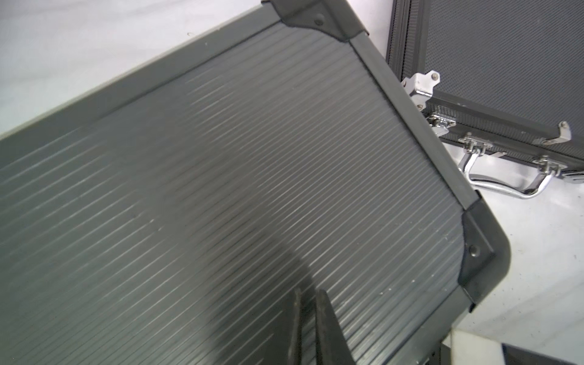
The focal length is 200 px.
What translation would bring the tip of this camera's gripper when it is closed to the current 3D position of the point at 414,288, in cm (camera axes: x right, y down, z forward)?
(5.7, -0.2, 0.4)

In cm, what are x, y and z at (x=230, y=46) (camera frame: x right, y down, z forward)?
(-3.4, -6.6, 10.6)

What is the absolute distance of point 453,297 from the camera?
0.334 feet

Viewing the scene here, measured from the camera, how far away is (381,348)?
94mm

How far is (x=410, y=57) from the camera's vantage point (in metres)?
0.162

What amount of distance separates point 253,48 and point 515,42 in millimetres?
221

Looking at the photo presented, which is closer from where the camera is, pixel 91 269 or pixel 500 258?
pixel 91 269

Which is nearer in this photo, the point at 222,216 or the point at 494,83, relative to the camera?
the point at 222,216

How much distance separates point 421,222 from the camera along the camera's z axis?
109 millimetres

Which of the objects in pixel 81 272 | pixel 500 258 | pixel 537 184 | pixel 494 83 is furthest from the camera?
pixel 537 184

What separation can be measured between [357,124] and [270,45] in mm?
62

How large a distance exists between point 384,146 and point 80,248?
150 millimetres

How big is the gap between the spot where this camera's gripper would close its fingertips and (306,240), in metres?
0.025

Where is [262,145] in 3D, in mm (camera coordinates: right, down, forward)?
(-17, -17, 103)

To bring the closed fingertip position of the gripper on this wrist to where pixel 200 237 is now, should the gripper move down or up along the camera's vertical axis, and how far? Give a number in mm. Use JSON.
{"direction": "up", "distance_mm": 27}

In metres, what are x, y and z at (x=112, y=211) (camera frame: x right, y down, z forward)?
(-0.081, 0.012, 0.089)

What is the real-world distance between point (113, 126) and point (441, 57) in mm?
218

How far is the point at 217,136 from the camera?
0.327 ft

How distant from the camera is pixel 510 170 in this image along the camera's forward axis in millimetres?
221

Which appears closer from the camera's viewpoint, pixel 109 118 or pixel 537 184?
pixel 109 118

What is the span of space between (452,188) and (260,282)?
11.4 cm

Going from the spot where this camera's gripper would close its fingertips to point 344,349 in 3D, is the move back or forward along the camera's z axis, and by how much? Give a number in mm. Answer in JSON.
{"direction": "back", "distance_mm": 34}

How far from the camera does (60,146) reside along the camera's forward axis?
89 mm

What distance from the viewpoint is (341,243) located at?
0.324 feet

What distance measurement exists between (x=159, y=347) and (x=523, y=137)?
29.1cm

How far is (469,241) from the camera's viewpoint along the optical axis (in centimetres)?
11.0

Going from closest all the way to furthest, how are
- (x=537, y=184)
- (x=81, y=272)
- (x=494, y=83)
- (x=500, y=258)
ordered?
(x=81, y=272)
(x=500, y=258)
(x=494, y=83)
(x=537, y=184)
